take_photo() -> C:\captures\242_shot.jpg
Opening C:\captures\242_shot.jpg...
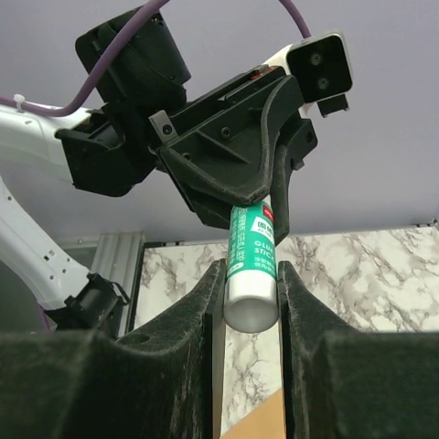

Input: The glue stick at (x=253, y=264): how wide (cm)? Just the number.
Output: 1.8
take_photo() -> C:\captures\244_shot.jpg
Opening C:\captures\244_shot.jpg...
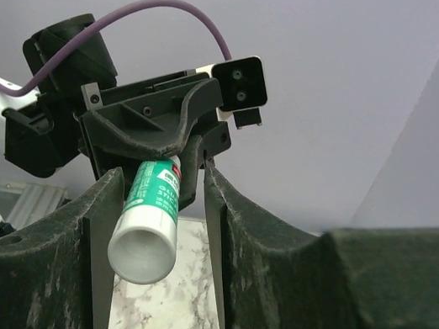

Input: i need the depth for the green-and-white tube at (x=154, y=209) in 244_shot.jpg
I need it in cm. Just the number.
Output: 10.1
